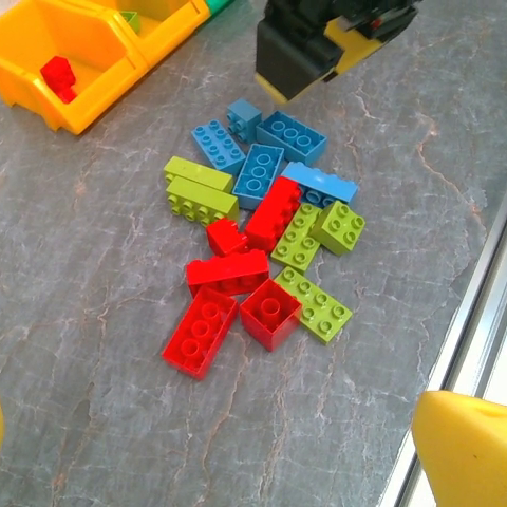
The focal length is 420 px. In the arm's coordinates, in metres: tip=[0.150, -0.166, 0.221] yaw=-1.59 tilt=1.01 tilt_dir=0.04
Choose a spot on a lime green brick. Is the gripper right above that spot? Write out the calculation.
Lime green brick: at (324, 316)
Spot straight below the gripper: (245, 474)
Offset right in the picture ≈ 0.067 m
Offset up in the picture ≈ 0.106 m
Picture right, in the arm's axes = (cos(yaw), sin(yaw)) = (cos(-1.59), sin(-1.59)) = (-0.019, -1.000)
Picture up, in the arm's axes = (-sin(yaw), cos(yaw)) = (1.000, -0.019)
Move = offset right × picture right + offset up × picture up = 0.067 × (-0.019, -1.000) + 0.106 × (1.000, -0.019) = (0.105, -0.069) m
Goal = tip + move = (0.150, -0.166) + (0.105, -0.069) = (0.255, -0.235) m
Distance to move = √(0.105² + (-0.069)²) = 0.126 m
Lined up (within 0.02 m)? 0.126 ≥ 0.02, so no
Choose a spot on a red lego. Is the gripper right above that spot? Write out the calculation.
Red lego: at (190, 351)
Spot straight below the gripper: (245, 474)
Offset right in the picture ≈ -0.036 m
Offset up in the picture ≈ 0.081 m
Picture right, in the arm's axes = (cos(yaw), sin(yaw)) = (cos(-1.59), sin(-1.59)) = (-0.019, -1.000)
Picture up, in the arm's axes = (-sin(yaw), cos(yaw)) = (1.000, -0.019)
Move = offset right × picture right + offset up × picture up = -0.036 × (-0.019, -1.000) + 0.081 × (1.000, -0.019) = (0.082, 0.034) m
Goal = tip + move = (0.150, -0.166) + (0.082, 0.034) = (0.232, -0.132) m
Distance to move = √(0.082² + 0.034²) = 0.089 m
Lined up (within 0.02 m)? 0.089 ≥ 0.02, so no
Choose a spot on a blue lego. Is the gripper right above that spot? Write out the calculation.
Blue lego: at (282, 131)
Spot straight below the gripper: (245, 474)
Offset right in the picture ≈ 0.055 m
Offset up in the picture ≈ 0.297 m
Picture right, in the arm's axes = (cos(yaw), sin(yaw)) = (cos(-1.59), sin(-1.59)) = (-0.019, -1.000)
Picture up, in the arm's axes = (-sin(yaw), cos(yaw)) = (1.000, -0.019)
Move = offset right × picture right + offset up × picture up = 0.055 × (-0.019, -1.000) + 0.297 × (1.000, -0.019) = (0.296, -0.061) m
Goal = tip + move = (0.150, -0.166) + (0.296, -0.061) = (0.446, -0.227) m
Distance to move = √(0.296² + (-0.061)²) = 0.302 m
Lined up (within 0.02 m)? 0.302 ≥ 0.02, so no
